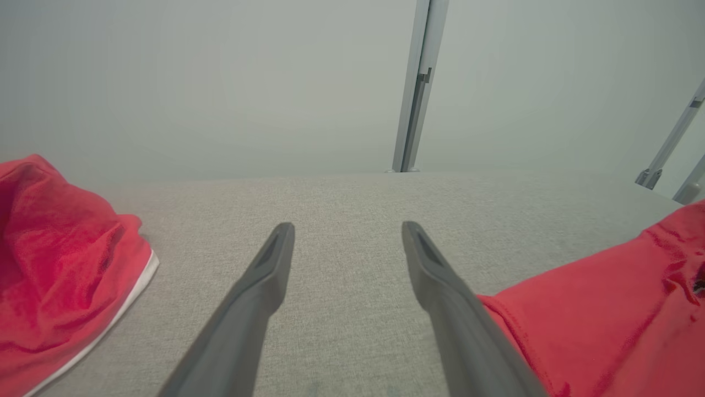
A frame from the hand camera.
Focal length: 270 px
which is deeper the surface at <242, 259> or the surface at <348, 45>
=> surface at <348, 45>
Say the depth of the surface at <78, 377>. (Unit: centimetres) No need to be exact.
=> 15
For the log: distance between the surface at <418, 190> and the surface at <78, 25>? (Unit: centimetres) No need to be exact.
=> 65
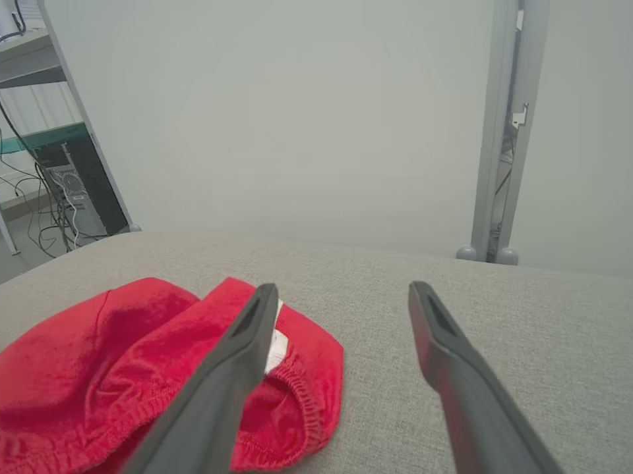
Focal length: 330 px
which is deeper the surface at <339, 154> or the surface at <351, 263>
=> surface at <339, 154>
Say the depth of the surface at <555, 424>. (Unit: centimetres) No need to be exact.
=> 17
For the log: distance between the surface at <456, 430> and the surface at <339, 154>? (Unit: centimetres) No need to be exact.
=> 63
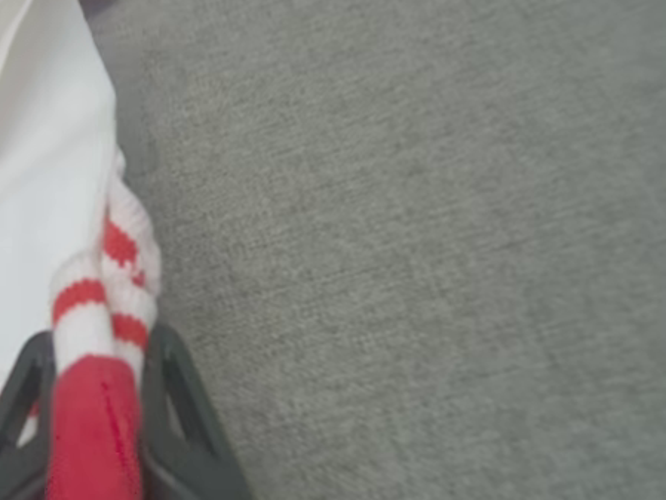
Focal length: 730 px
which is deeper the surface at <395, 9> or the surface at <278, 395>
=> surface at <395, 9>
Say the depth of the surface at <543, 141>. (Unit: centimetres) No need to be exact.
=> 14
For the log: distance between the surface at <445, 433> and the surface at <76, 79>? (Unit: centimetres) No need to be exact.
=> 8
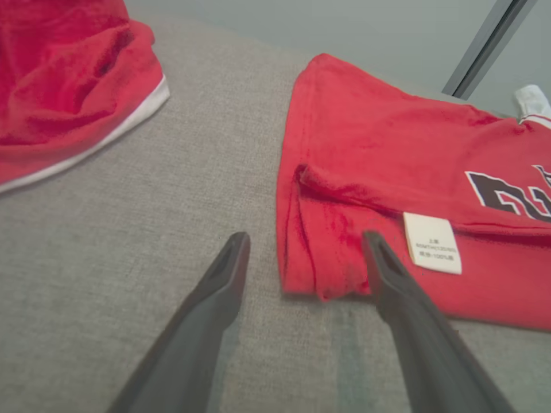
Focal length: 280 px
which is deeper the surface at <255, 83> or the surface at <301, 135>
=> surface at <255, 83>
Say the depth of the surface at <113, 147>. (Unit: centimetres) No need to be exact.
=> 16
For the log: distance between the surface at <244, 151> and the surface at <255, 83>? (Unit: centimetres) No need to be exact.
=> 9
